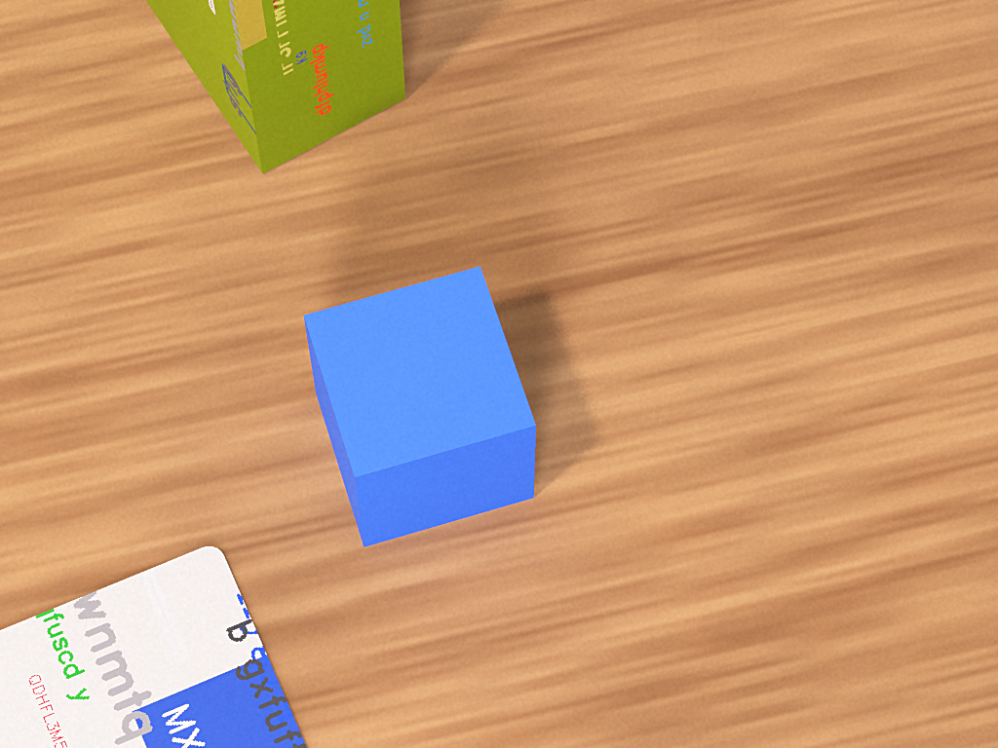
the cube seen at (422, 405) span across (metres) ... 0.04
depth reading for the cube seen at (422, 405) (metres) ... 0.47
